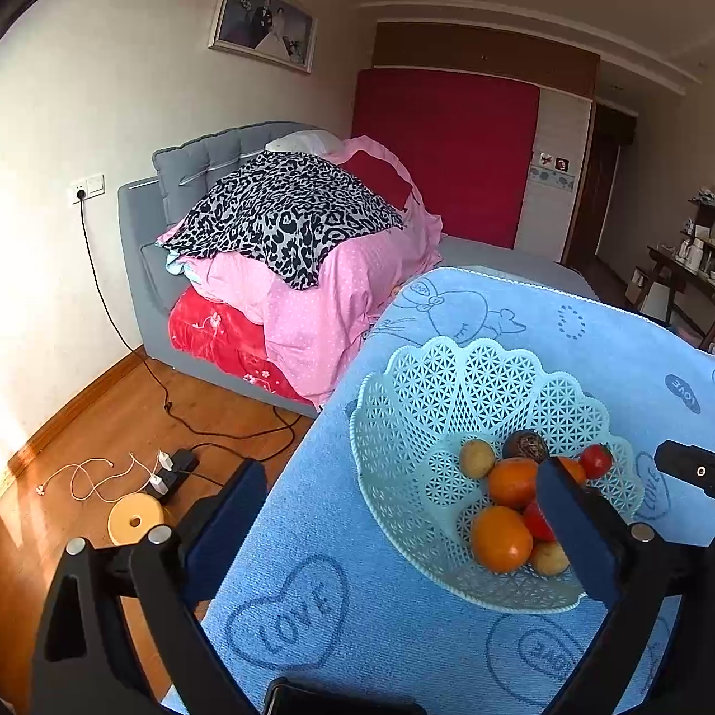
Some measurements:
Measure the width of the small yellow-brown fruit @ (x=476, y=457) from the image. 26mm
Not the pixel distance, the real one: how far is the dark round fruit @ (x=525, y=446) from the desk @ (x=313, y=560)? 174mm
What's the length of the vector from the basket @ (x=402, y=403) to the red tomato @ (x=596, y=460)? 153mm
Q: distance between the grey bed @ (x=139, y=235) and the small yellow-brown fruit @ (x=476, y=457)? 1592mm
